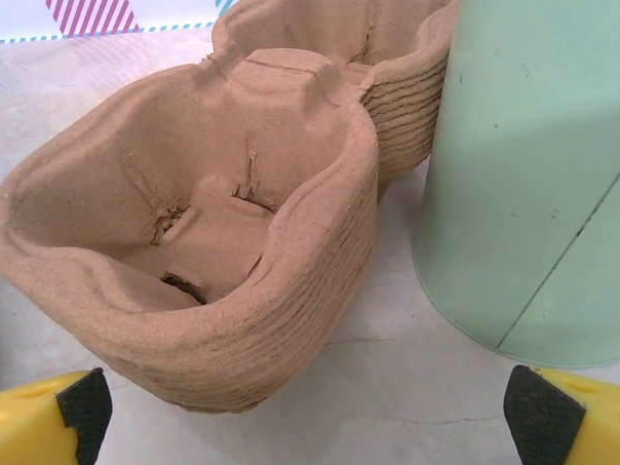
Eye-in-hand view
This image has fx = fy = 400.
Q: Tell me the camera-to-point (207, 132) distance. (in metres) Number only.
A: 0.152
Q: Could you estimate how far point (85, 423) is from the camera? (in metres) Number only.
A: 0.083
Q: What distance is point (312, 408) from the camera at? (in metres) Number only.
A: 0.155
